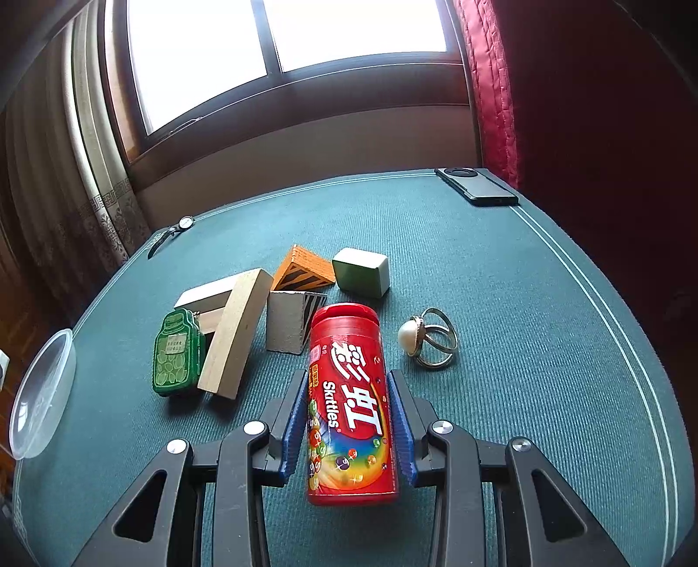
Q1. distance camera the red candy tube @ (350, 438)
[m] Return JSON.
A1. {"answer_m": 0.089}

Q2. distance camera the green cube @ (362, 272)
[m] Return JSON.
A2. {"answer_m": 0.196}

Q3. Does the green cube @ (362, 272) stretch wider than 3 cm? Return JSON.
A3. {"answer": true}

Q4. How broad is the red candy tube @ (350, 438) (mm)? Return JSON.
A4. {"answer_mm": 32}

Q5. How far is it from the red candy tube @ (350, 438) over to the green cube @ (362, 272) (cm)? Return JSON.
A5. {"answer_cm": 12.9}

